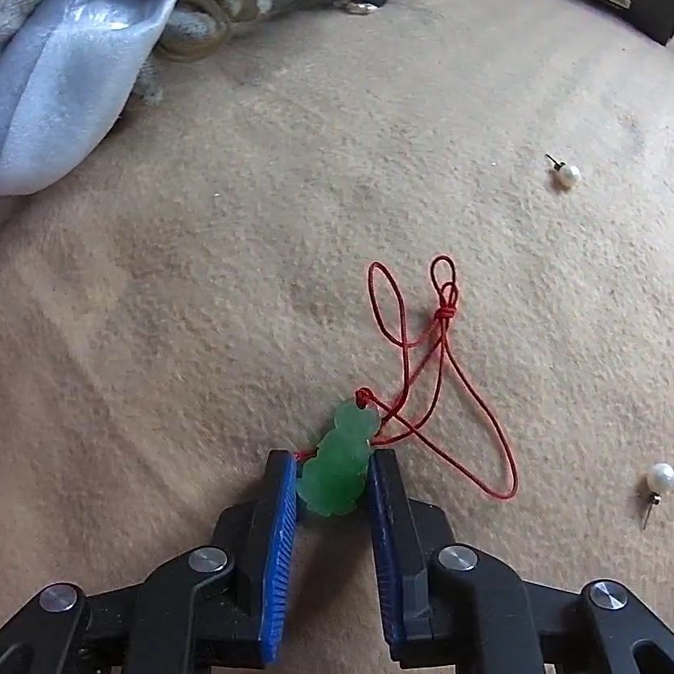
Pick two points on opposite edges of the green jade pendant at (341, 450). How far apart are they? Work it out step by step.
True size ~ 2.9 cm
Edges: (320, 515), (357, 405)
Apparent size = sqrt((357 - 320)**2 + (515 - 405)**2) = 116 px
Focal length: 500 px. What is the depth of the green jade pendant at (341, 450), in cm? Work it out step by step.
Depth = focal length * true size / apparent size = 500 * 2.9 / 116 = 12.5 cm
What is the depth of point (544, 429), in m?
0.13
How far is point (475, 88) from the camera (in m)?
0.19
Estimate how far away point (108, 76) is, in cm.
13.2
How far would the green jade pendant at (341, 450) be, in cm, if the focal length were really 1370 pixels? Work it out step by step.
Depth = focal length * true size / apparent size = 1370 * 2.9 / 116 = 34.2 cm
